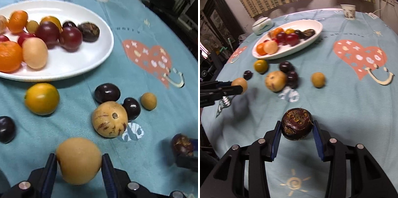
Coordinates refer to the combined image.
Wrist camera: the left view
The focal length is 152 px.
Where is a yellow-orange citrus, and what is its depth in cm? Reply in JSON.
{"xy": [42, 99], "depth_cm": 16.3}
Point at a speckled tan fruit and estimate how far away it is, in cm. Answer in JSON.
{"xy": [109, 119], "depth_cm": 17.2}
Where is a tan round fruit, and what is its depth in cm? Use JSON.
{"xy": [78, 160], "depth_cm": 10.7}
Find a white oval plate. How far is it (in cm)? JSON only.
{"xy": [90, 65], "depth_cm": 19.1}
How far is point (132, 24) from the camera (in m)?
0.35
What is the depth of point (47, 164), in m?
0.10
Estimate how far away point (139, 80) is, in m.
0.25
